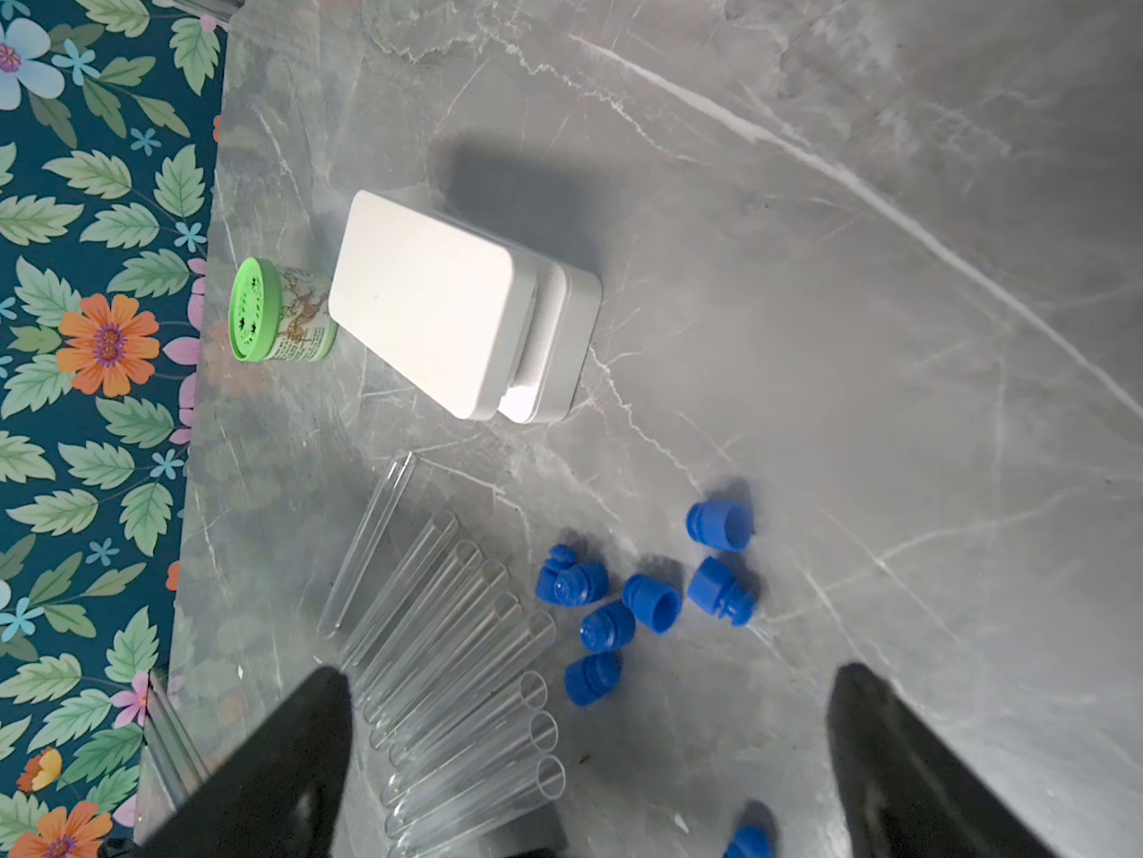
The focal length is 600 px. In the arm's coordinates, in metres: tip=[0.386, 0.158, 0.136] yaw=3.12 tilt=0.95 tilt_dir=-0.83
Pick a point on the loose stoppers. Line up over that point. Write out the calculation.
Loose stoppers: pixel (654, 600)
Going straight down, the gripper lands at: (858, 590)
Error right in the image: about -0.065 m
Error up in the image: about -0.010 m
Image right, in the arm's axes = (cos(yaw), sin(yaw)) = (cos(3.12), sin(3.12)) = (-1.000, 0.022)
Image up, in the arm's axes = (-sin(yaw), cos(yaw)) = (-0.022, -1.000)
Move = error right * image right + error up * image up = -0.065 * (-1.000, 0.022) + (-0.010) * (-0.022, -1.000) = (0.065, 0.009) m
New position = tip + move = (0.386, 0.158) + (0.065, 0.009) = (0.451, 0.167) m
Distance to move = sqrt(0.065^2 + 0.009^2) = 0.066 m
Already lined up (within 0.02 m)? 0.066 >= 0.02, so no
